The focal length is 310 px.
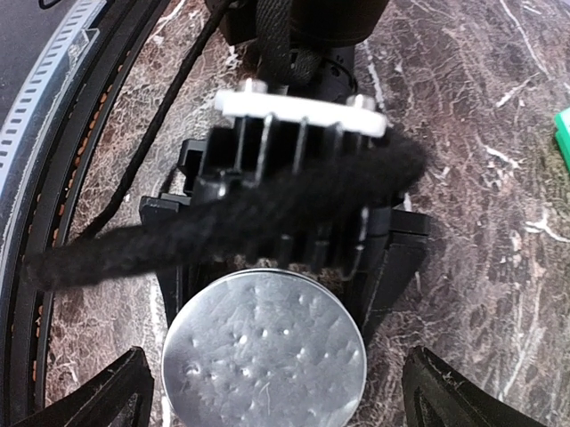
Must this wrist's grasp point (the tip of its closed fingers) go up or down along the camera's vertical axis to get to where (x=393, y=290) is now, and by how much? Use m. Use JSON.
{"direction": "up", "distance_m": 0.019}

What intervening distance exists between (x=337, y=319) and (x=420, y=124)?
16.8 centimetres

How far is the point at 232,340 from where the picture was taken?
0.108 m

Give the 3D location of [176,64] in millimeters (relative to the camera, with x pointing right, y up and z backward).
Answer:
(-80, 120, -215)

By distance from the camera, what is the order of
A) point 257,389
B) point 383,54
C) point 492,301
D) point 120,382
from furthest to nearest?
point 383,54 > point 492,301 > point 257,389 > point 120,382

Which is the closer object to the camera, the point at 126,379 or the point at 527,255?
the point at 126,379

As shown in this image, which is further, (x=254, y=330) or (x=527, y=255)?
(x=527, y=255)

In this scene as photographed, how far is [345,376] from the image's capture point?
107 mm

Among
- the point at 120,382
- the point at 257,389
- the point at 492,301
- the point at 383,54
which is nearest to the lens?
the point at 120,382

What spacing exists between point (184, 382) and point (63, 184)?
17.6cm

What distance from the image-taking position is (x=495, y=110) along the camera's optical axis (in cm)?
21.5

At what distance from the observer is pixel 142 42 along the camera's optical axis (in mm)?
222

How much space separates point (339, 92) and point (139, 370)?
0.149 metres

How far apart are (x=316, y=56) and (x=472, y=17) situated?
0.277 metres

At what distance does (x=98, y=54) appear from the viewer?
217 millimetres

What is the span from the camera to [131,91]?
0.209 metres

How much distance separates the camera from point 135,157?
196mm

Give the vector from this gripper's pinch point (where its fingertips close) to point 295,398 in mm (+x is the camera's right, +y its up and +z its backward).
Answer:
(7, -20, -10)

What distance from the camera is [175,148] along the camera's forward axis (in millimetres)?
198

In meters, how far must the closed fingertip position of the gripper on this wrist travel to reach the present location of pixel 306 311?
0.026

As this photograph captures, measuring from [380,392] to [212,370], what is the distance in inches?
4.75

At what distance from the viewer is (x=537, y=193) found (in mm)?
197

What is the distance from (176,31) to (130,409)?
271mm

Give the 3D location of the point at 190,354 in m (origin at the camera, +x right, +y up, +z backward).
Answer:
(-0.033, -0.054, -0.106)

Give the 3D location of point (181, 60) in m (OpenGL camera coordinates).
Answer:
(-0.077, 0.123, -0.216)

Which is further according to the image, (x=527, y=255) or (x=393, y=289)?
(x=527, y=255)

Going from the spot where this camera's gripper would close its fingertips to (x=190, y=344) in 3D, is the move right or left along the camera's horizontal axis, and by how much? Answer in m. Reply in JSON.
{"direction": "left", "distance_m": 0.034}
